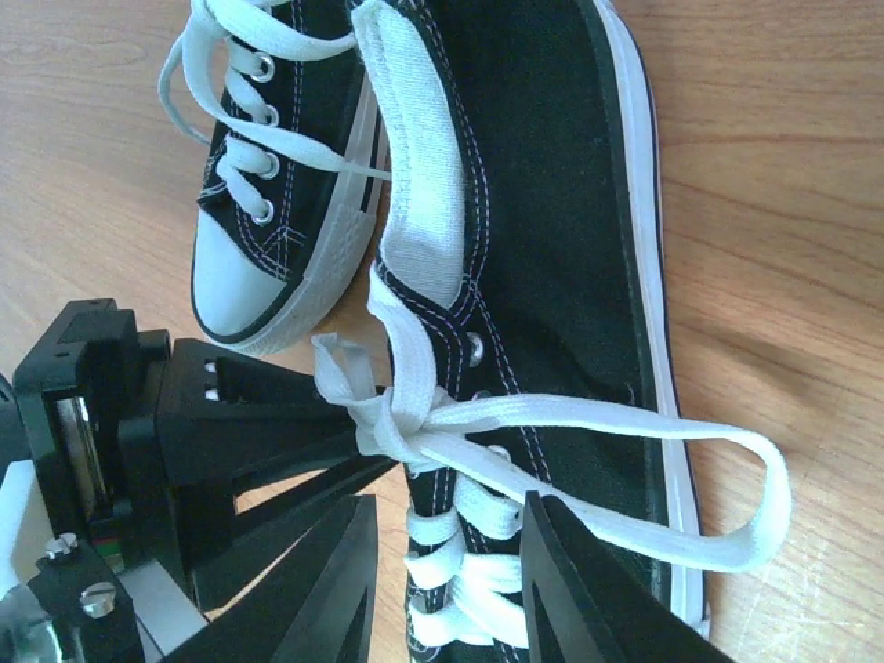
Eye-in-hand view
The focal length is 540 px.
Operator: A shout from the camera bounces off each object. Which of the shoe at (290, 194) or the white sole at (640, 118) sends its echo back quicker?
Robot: the white sole
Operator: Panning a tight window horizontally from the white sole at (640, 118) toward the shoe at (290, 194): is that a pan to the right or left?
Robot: left
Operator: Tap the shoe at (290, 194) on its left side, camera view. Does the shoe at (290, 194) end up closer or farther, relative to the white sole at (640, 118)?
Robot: closer
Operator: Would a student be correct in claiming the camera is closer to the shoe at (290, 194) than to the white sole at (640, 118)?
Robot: no
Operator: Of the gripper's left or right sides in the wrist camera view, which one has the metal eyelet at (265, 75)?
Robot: left
